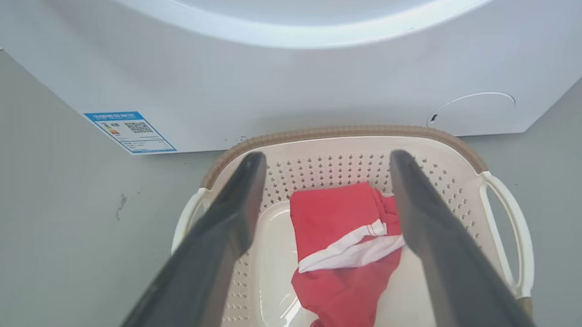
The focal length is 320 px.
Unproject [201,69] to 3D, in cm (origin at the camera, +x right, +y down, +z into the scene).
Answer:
(-9.1, -9.7, 33.6)

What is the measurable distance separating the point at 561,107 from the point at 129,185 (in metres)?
0.73

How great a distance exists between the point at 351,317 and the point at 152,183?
0.36m

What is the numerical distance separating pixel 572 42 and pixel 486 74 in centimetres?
8.5

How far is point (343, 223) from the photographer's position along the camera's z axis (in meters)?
0.39

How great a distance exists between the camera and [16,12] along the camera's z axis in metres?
0.28

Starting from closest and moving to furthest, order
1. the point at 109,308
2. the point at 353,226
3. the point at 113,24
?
1. the point at 113,24
2. the point at 353,226
3. the point at 109,308

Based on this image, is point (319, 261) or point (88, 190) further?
point (88, 190)

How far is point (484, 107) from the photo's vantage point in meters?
0.38

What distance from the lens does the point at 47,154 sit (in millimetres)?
566

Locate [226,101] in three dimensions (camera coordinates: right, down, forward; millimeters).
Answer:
(-75, -74, 385)

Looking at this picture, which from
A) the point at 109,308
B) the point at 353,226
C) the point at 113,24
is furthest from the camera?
the point at 109,308

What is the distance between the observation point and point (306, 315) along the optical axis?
1.347 ft

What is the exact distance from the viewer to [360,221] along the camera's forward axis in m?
0.38

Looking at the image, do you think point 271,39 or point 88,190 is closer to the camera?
point 271,39

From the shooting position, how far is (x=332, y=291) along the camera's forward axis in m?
0.36

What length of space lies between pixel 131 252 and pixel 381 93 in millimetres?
412

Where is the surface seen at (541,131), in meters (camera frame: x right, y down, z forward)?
(0.413, -0.051, 0.472)

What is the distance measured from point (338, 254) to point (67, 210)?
1.391 ft

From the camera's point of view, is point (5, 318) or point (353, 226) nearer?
point (353, 226)

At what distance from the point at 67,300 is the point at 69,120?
0.29 meters

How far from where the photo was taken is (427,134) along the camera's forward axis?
0.33 meters

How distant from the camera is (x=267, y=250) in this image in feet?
1.49
